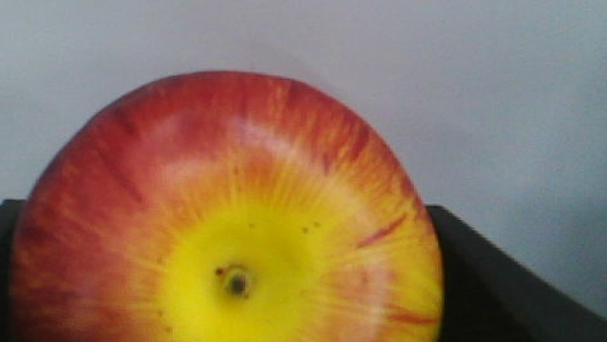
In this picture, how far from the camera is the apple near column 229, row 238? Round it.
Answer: 9 cm.
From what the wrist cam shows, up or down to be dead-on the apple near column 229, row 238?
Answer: Up.
